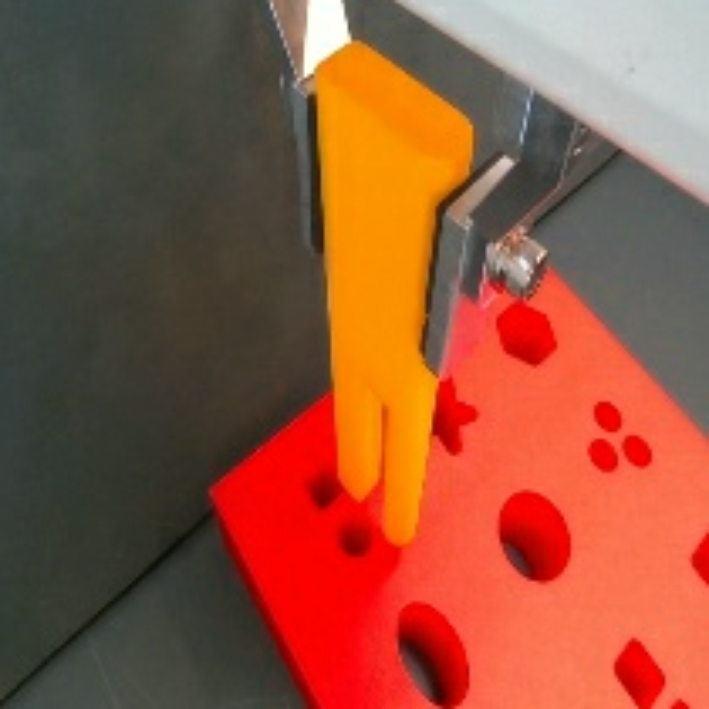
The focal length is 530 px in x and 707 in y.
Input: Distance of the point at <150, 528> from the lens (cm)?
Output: 27.6cm.
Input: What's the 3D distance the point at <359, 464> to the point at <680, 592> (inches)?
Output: roughly 6.6in
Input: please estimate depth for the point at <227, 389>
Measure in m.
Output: I'd estimate 0.293m.
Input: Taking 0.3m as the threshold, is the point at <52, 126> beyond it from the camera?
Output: No.
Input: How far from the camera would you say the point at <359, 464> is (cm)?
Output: Approximately 20.8cm.
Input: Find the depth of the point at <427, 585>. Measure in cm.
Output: 24.0cm, roughly.
